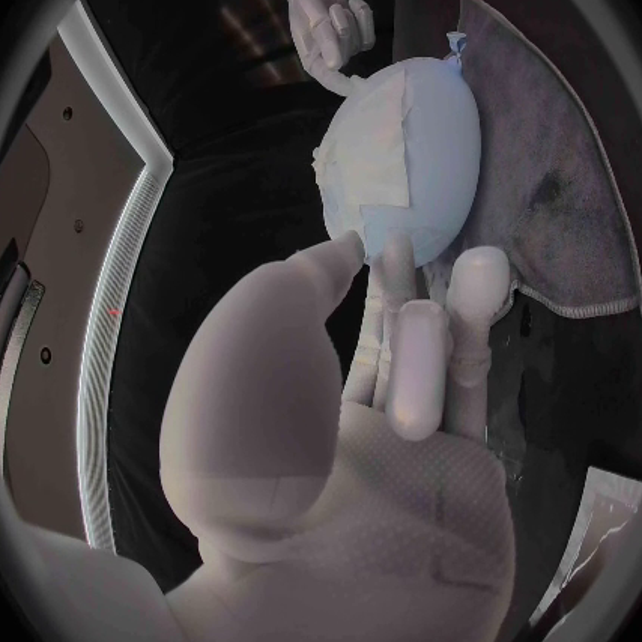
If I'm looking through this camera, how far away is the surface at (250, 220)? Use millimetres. ~929 millimeters
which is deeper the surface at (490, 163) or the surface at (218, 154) The surface at (218, 154)
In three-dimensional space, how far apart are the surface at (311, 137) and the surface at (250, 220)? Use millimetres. ~499 millimeters
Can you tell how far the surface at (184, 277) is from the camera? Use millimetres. ~965 millimeters
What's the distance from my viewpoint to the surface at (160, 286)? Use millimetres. ~1002 millimeters
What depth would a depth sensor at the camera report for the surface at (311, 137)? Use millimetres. ~942 millimeters
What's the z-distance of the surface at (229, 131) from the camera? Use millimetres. ~1061 millimeters
